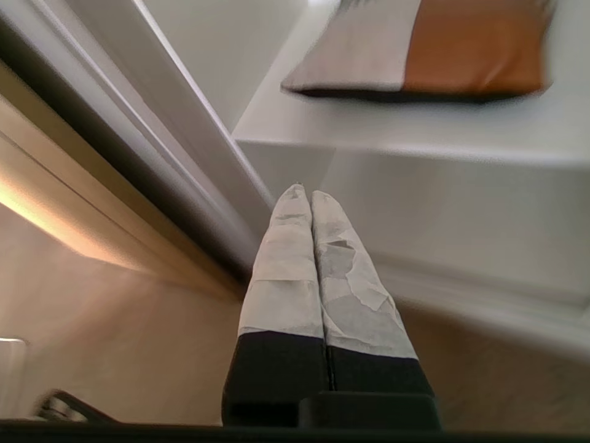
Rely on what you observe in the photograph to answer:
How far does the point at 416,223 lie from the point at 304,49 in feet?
1.731

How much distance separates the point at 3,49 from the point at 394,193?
3.095 ft

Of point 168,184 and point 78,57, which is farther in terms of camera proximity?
point 168,184

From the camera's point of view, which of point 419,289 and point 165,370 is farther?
point 165,370

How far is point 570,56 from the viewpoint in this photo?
2.124 ft

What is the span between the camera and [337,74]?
0.663 meters

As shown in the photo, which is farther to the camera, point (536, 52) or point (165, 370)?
point (165, 370)

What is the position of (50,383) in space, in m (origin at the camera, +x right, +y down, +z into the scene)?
(-0.957, 0.634, 1.464)

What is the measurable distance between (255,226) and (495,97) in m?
0.620

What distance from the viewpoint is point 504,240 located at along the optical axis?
96.9 centimetres

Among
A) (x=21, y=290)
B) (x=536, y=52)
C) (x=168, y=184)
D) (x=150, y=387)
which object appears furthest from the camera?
(x=21, y=290)

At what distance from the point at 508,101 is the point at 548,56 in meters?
0.115

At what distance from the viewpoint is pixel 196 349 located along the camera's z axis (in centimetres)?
129.9

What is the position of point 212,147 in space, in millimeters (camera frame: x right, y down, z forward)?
(-175, -155, 826)

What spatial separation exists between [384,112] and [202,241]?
1.944 ft

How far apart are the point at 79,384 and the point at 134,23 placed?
1331 mm

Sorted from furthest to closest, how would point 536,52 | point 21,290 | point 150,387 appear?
point 21,290 > point 150,387 > point 536,52

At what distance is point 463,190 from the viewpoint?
1068 mm

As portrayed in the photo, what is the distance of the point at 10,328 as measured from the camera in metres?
1.740

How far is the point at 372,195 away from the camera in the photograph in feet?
3.794

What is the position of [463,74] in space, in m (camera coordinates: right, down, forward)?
(0.238, -0.208, 0.573)

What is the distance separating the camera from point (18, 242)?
6.957ft

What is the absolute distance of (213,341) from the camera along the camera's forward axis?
128.9cm
